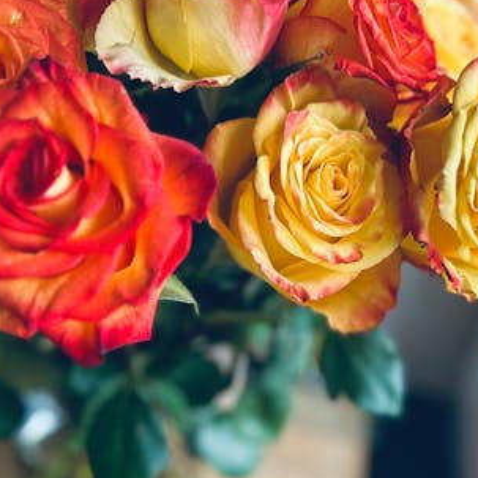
Input: Do you know how wide the yellow rose at pixel [313, 201] is? I need it in centimetres.
Output: Best guess: 8.6 cm.
Input: Estimate the true distance between the orange and red rose at pixel [57, 213] and the green leaf at pixel [126, 448]. I need it in centimetres.
Output: About 14.6 cm.
